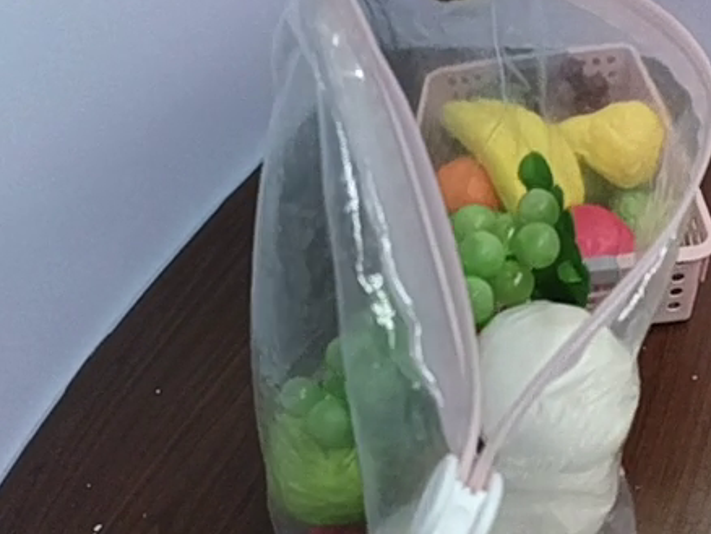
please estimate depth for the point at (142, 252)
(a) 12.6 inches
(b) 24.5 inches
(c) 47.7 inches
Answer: (b) 24.5 inches
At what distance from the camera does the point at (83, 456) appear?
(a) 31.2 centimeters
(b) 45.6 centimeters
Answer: (b) 45.6 centimeters
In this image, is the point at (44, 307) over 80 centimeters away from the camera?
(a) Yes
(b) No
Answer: (b) No
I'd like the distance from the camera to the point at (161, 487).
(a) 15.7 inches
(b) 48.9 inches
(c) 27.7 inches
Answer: (a) 15.7 inches
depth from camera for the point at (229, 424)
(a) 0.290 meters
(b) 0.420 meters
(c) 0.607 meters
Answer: (b) 0.420 meters
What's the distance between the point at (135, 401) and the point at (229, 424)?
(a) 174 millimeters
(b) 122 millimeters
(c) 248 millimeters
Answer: (b) 122 millimeters
